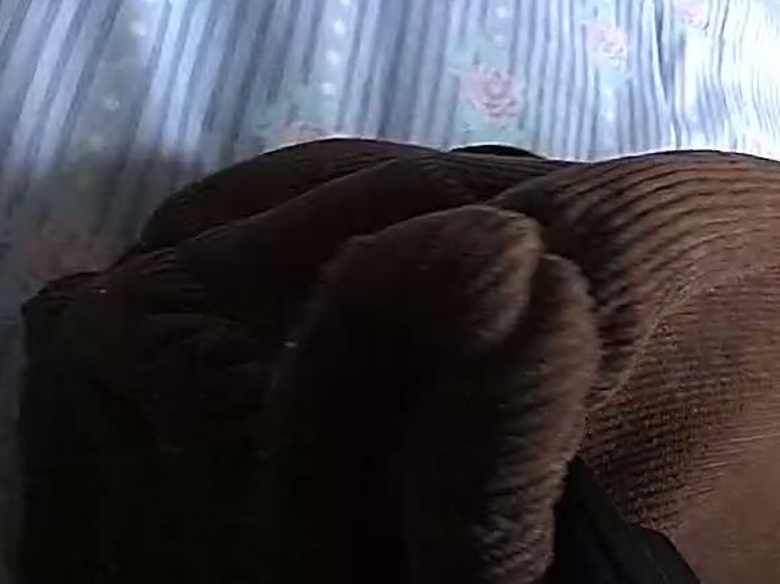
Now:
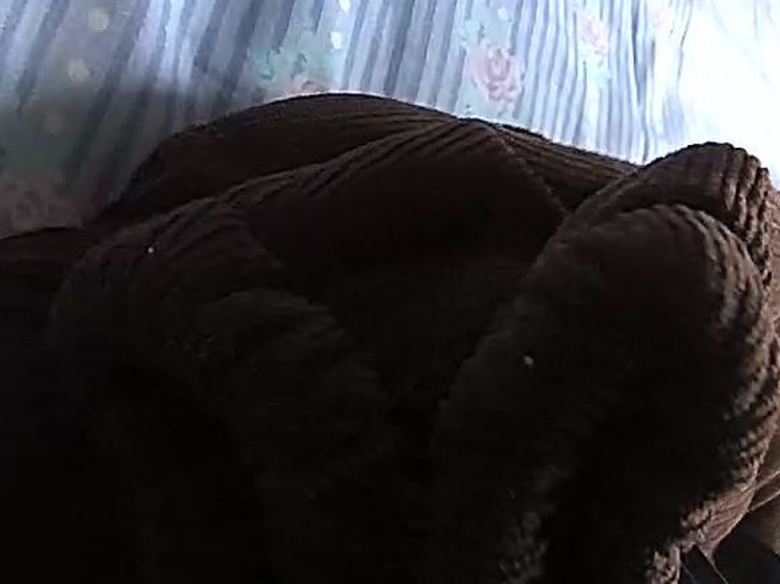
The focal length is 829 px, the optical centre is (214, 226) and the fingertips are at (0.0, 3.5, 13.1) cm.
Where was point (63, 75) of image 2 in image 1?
[86, 147]
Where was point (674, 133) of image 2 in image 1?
[708, 122]
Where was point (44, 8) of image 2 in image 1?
[69, 100]
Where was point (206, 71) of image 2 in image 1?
[212, 129]
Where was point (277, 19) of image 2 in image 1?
[270, 79]
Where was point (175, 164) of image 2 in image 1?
[163, 206]
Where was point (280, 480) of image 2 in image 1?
[173, 449]
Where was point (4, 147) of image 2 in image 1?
[47, 202]
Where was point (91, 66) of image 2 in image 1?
[108, 138]
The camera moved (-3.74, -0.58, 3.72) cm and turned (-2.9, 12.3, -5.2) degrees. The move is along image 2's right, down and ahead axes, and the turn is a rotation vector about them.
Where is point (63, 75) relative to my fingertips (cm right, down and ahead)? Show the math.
Same point in image 1: (86, 147)
Lens distortion: small
Without the rotation = (86, 147) rotated by (2.9, -12.3, 5.2) degrees = (-96, 78)
Parallax in x = -96 - 63 = -159 px
Pixels from centre = -96 - 214 = -310 px
Depth = (focal length * move right - pixels from centre * move ahead) / parallax = (829 * (-3.74) - (-310) * 3.72) / (-159) = (-3100.46 - (-1153.2)) / (-159) = -1947.26 / (-159) = 12.2 cm
Right of the camera = (x - centre x) * depth / focal length = (63 - 214) * 12.2 / 829 = -2.2 cm
Down from the camera = (y - centre y) * depth / focal length = (75 - 226) * 12.2 / 829 = -2.2 cm
Offset = (right, down, depth) - fingertips = (-2.2, -2.2, 12.2) - (0.0, 3.5, 13.1) = (-2.2, -5.7, -0.9) cm
If I closed now, would that point be between the fingertips? no
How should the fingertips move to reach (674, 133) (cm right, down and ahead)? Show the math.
Same point in image 1: (708, 122)
Lens distortion: too large to triangulate
Estimated depth: about 27.7 cm
Right of the camera: about 17.4 cm
Down from the camera: about -3.5 cm
Offset = (right, down, depth) - fingertips = (17.4, -3.5, 27.7) - (0.0, 3.5, 13.1) = (17.4, -7.0, 14.6) cm
If I closed now, would that point be between the fingertips? no
